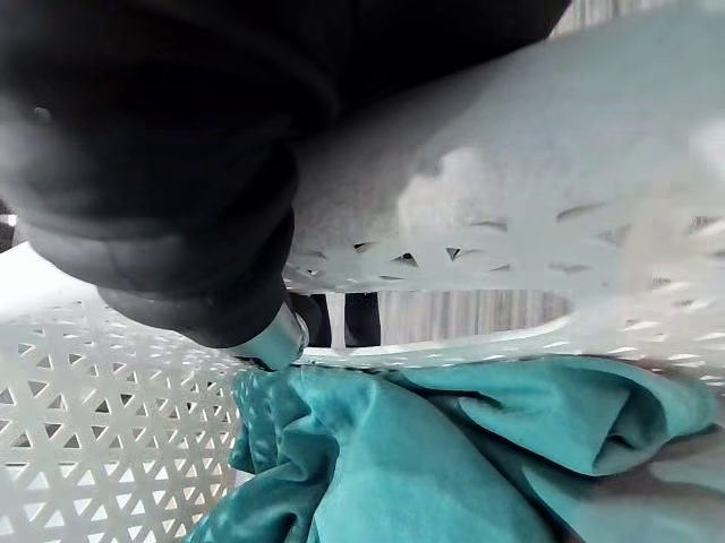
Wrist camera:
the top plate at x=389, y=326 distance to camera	no top plate in this image
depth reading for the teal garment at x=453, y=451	11 cm
